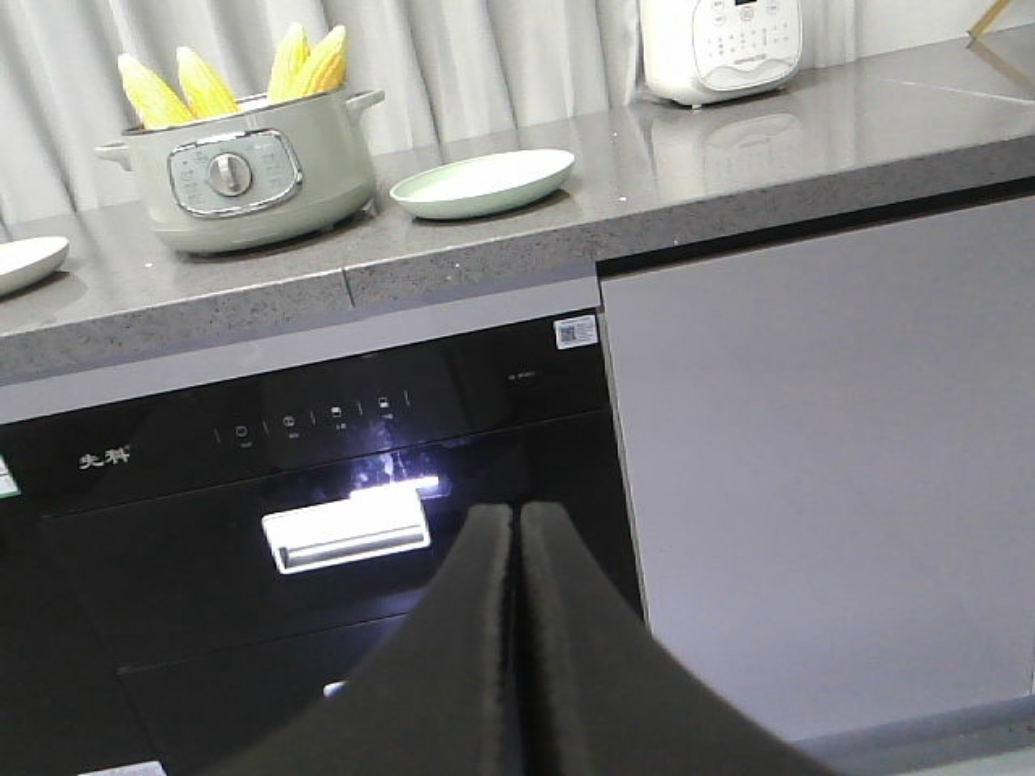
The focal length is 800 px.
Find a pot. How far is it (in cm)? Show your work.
Pixel: (267, 173)
Endpoints: (236, 113), (270, 241)
Apparent size = √((270 - 236)² + (241 - 113)²) = 132 px
Actual size ≈ 12.5 cm
Distance from the camera = focal length × actual size / apparent size = 800 × 12.5 / 132 = 75.8 cm
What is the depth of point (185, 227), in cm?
81.0
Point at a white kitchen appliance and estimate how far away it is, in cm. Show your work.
Pixel: (709, 49)
Endpoints: (644, 53), (801, 53)
Apparent size = 801 - 644 = 157 px
Actual size ≈ 22.2 cm
Distance from the camera = focal length × actual size / apparent size = 800 × 22.2 / 157 = 113.1 cm
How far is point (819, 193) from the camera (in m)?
0.73
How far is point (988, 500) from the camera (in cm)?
89.6
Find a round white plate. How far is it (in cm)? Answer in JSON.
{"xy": [29, 265], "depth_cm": 85.9}
